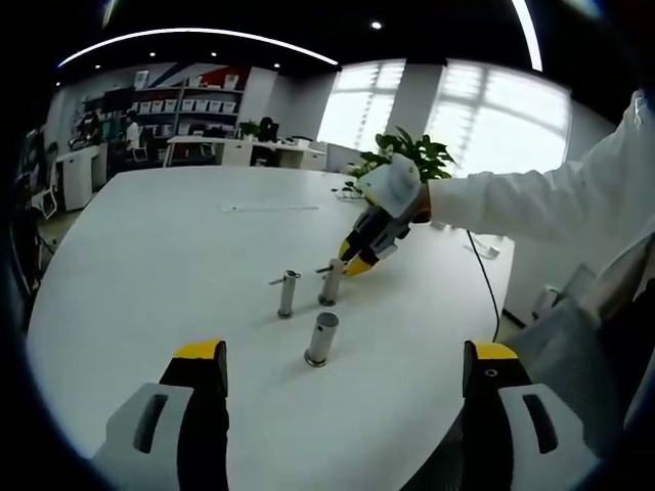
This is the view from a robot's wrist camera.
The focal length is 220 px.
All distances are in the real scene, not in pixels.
1. how far apart the point at 344,134 and the point at 332,76
1.733 meters
2. how far apart the point at 369,430 and the point at 413,259
0.420 meters
3. how far apart the point at 448,135 and the point at 426,333
2.737 meters
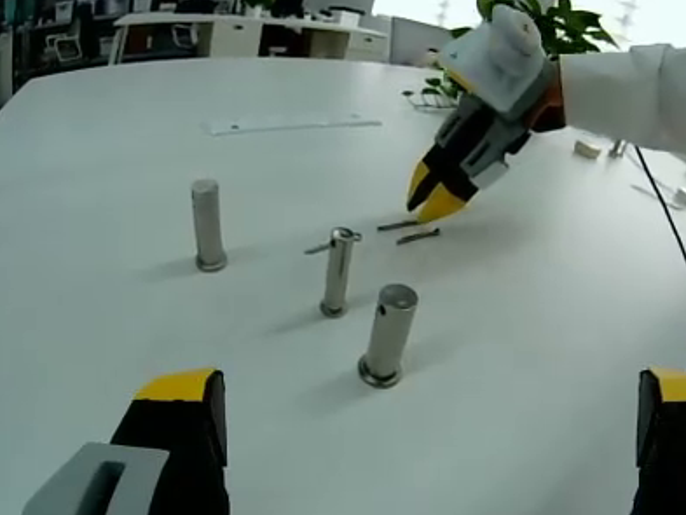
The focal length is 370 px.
4. how far apart the point at 260,119 and the point at 487,503
0.550 meters
5. how far apart the point at 425,264 and the point at 119,121
0.494 meters
6. how far apart the point at 171,229 and the point at 343,110
0.440 meters
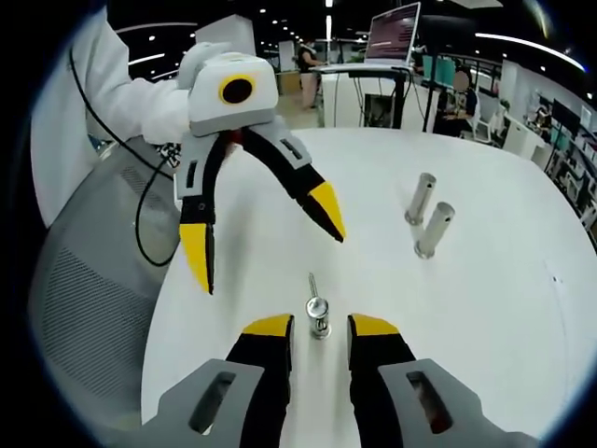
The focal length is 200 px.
7. how far apart the point at 413,220 and the point at 437,149
0.286 meters
8. how far apart the point at 431,126 and the point at 179,189
2.316 meters
9. how far apart the point at 297,371 and the point at 357,268
0.116 meters
